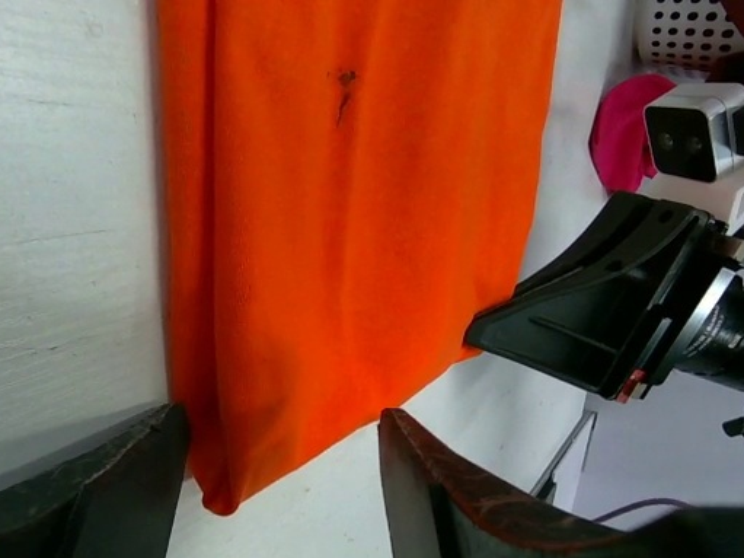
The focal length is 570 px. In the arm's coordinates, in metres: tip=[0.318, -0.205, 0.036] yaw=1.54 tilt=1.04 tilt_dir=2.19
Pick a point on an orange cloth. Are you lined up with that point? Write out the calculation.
Orange cloth: pixel (353, 142)
Where the gripper would land if lowered straight down: (264, 415)
Gap right in the image ≈ 0.046 m
Gap up in the image ≈ 0.068 m
Image right, in the arm's axes = (cos(yaw), sin(yaw)) = (cos(1.54), sin(1.54)) = (0.031, 1.000)
Image up, in the arm's axes = (-sin(yaw), cos(yaw)) = (-1.000, 0.031)
Move = gap right · image right + gap up · image up = 0.046 · (0.031, 1.000) + 0.068 · (-1.000, 0.031) = (-0.067, 0.048) m
Goal = tip + move = (0.318, -0.205) + (-0.067, 0.048) = (0.251, -0.157) m
Distance to move = √((-0.067)² + 0.048²) = 0.082 m
Lined up (within 0.02 m)? 0.082 ≥ 0.02, so no
